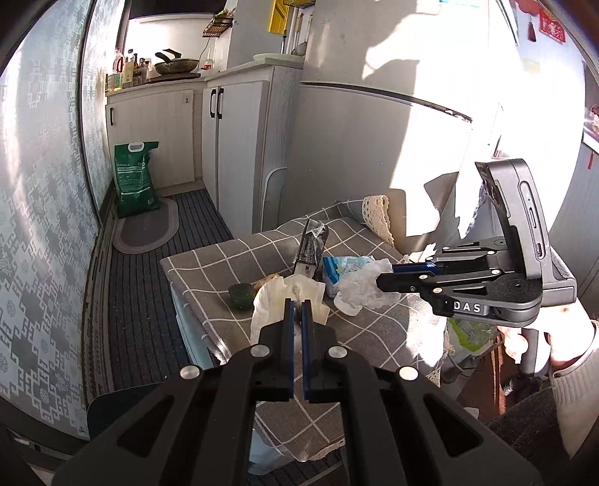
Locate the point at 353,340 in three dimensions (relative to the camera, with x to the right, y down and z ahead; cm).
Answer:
(5.2, 8.6, 19.5)

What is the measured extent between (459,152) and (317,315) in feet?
0.905

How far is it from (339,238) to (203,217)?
0.999 metres

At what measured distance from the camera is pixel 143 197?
3.477 feet

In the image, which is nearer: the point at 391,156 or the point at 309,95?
the point at 391,156

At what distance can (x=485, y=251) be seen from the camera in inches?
6.25

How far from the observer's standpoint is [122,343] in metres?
0.533

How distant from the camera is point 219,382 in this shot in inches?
2.43

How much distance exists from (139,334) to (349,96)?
2.797ft

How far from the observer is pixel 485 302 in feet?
0.343

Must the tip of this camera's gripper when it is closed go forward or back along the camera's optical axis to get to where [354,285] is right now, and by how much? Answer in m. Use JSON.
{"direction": "forward", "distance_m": 0.075}

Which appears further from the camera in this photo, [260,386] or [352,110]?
[352,110]

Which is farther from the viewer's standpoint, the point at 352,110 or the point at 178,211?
the point at 178,211

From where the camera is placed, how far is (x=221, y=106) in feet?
2.479

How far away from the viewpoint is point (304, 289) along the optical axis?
0.145m

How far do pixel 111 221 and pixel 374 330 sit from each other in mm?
1289

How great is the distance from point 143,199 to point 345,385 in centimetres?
137.1

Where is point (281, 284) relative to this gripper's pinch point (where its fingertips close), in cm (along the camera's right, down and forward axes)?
(-1.0, -1.0, 2.1)

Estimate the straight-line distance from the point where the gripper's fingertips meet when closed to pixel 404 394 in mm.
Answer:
84

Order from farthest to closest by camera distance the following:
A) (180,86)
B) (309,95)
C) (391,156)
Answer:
(180,86) → (309,95) → (391,156)

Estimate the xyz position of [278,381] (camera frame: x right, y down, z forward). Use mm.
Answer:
(-6, 46, 69)

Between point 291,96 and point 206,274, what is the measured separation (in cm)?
48.1

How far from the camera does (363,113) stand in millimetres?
325

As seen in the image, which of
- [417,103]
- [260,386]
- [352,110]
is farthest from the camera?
[352,110]

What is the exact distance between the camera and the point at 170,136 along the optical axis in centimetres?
107.2

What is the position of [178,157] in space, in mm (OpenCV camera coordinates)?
(-719, -548, 1180)

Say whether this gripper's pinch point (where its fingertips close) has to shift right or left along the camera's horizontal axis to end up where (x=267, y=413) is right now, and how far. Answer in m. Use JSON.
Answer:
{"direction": "left", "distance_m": 0.022}
